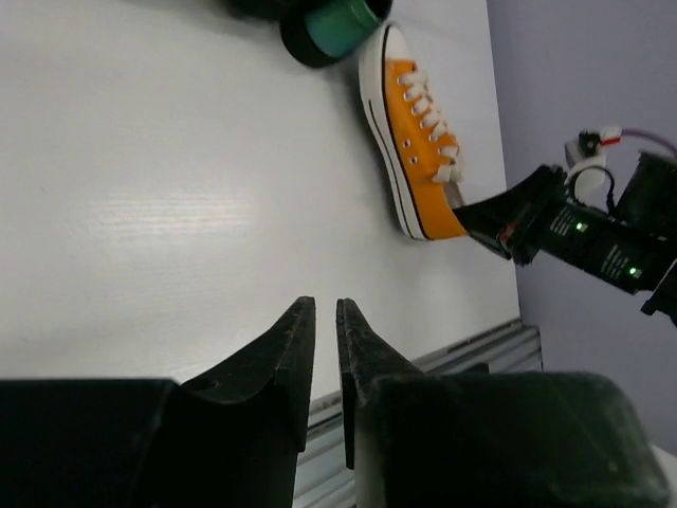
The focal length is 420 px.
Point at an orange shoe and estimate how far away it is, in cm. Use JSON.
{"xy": [419, 148], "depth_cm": 44.7}
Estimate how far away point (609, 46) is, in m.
0.650
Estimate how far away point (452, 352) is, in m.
0.584
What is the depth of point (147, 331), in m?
0.317
